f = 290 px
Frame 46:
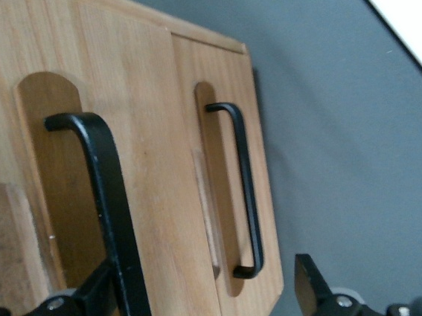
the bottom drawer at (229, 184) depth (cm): 27.9
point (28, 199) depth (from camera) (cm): 13.3
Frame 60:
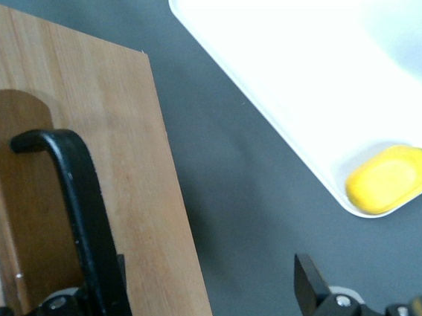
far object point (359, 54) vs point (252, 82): point (252, 82)
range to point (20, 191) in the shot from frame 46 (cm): 13.0
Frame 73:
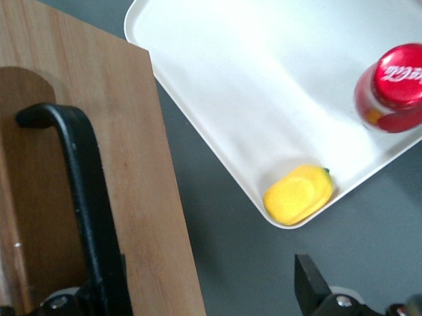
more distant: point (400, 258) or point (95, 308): point (400, 258)
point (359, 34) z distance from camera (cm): 29.5
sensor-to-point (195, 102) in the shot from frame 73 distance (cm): 39.4
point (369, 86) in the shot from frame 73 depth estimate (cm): 20.1
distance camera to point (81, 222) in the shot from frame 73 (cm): 10.4
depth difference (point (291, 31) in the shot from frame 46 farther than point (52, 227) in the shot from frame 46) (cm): 19.6
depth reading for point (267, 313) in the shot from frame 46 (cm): 33.7
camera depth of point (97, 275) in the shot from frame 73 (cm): 10.4
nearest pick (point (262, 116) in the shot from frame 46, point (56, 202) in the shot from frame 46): point (56, 202) in the shot from frame 46
